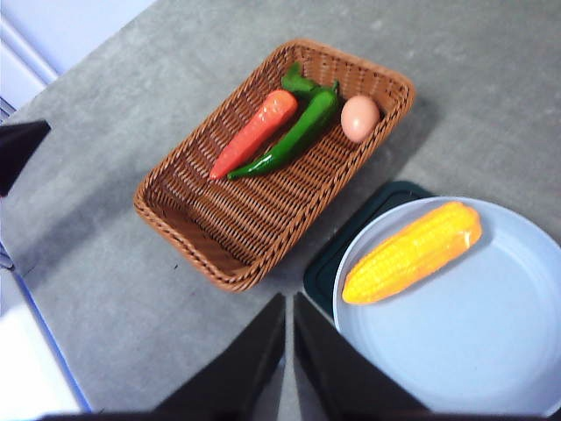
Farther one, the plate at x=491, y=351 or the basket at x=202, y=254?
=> The basket
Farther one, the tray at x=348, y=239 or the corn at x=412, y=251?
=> The tray
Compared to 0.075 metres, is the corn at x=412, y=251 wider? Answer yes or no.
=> No
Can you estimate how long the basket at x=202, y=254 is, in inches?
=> ~11.3 inches
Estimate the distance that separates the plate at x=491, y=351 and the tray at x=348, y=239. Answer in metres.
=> ~0.157 metres
